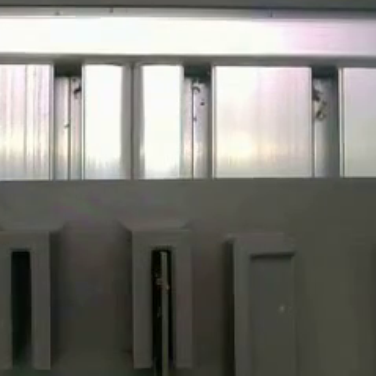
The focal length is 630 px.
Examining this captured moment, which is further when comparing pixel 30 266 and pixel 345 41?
pixel 345 41

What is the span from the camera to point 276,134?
7.75 inches

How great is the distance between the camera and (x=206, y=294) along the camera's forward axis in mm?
182

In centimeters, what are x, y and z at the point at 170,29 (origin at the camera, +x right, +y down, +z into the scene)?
(-0.6, -4.9, 19.5)

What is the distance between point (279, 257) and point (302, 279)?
0.045ft

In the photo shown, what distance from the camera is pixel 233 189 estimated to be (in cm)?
18.6

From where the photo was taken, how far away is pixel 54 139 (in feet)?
0.624

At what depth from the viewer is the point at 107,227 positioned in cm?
18.0

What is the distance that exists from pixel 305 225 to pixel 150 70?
0.218 feet

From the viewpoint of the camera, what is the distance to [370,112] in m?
0.201

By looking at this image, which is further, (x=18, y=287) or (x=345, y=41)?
(x=345, y=41)

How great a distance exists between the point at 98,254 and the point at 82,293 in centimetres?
1.2

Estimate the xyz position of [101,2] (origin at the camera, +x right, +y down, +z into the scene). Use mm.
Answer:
(-27, -58, 195)

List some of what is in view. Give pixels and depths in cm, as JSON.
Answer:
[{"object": "slot block", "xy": [137, 287], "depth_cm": 16.1}]

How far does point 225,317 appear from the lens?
181 mm

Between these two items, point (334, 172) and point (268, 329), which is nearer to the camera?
point (268, 329)

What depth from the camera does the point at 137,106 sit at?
7.61 inches

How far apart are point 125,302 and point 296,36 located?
0.098 meters
